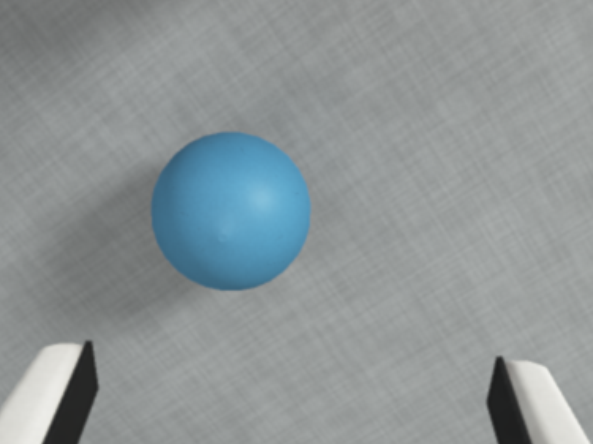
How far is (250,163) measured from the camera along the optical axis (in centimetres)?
16.6

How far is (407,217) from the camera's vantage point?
0.664 ft

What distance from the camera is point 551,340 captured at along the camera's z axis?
21.3 cm

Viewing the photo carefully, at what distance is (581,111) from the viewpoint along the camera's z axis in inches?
7.57

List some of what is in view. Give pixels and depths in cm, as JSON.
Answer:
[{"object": "ball", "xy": [230, 210], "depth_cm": 16.2}]

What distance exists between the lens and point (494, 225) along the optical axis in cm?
20.3

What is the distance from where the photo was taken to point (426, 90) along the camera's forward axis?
0.628 feet

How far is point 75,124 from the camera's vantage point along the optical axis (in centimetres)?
19.6
